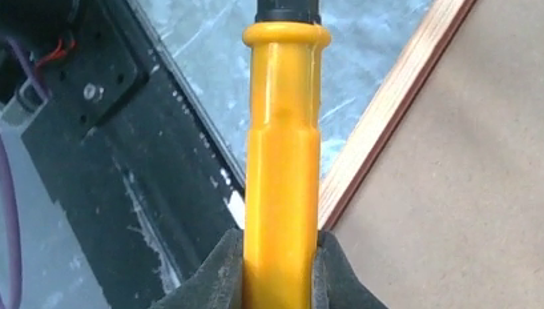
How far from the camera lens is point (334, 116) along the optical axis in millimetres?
315

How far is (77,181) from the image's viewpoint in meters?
0.401

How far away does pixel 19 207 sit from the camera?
0.431 m

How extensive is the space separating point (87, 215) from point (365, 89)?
20.7 centimetres

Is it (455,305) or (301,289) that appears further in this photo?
(455,305)

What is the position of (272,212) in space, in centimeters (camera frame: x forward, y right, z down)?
(11.8, 0.0, 1.2)

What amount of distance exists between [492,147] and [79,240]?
273mm

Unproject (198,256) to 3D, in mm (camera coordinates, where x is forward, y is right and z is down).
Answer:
(346, -43, 61)

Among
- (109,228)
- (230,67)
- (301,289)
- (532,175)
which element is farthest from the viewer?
(109,228)

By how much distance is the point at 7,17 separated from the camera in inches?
14.84

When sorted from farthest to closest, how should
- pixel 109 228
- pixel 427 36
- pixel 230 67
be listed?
pixel 109 228
pixel 230 67
pixel 427 36

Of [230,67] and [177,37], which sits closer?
[230,67]

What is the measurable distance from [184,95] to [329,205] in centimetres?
13.5

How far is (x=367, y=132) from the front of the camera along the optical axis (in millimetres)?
284

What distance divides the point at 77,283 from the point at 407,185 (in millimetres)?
236

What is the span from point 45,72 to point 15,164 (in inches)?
2.88

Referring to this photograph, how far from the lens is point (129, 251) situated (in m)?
0.369

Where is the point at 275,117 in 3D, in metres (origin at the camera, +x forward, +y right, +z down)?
(0.120, 0.001, -0.007)

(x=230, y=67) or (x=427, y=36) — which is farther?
(x=230, y=67)

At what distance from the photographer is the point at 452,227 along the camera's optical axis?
0.869ft

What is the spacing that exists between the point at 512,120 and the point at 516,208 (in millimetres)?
40

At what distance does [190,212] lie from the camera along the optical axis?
35.3cm

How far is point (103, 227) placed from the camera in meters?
0.384
